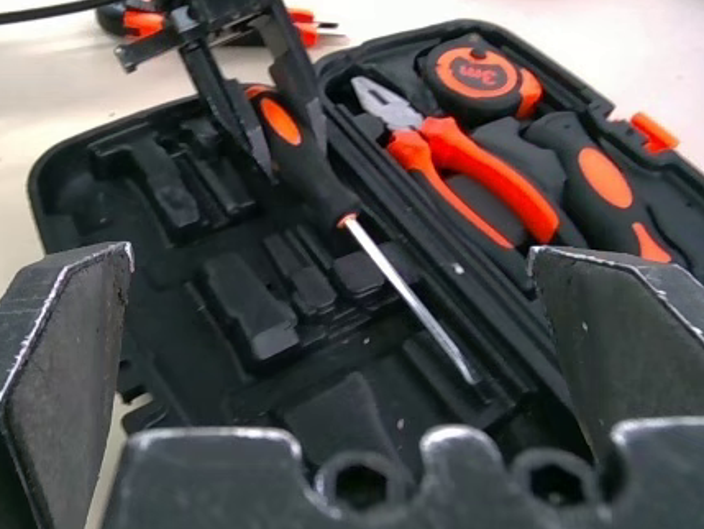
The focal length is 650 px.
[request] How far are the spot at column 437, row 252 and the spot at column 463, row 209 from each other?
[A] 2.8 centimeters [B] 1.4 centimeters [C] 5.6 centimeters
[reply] A
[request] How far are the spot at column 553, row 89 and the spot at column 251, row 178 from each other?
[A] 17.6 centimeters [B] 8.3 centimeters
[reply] A
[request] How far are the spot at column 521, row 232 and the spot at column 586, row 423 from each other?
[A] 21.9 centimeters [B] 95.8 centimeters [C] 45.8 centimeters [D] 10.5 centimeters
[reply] A
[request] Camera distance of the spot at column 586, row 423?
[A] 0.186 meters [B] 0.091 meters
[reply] B
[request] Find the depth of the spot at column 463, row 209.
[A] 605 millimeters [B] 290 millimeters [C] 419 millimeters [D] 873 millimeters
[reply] B
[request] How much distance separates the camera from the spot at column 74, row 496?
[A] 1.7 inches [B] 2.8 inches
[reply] B
